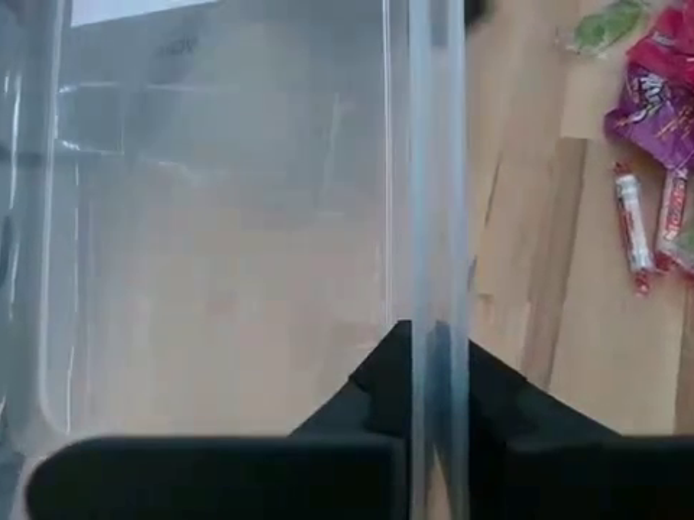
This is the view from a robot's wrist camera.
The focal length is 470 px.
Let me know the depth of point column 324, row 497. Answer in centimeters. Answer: 3.6 centimeters
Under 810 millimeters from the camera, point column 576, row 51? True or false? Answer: true
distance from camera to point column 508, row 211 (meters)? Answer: 0.326 meters
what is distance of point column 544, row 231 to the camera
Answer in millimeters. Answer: 314 millimeters
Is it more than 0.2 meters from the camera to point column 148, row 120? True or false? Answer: true
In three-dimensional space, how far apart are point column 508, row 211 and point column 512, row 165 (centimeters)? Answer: 3.7 centimeters
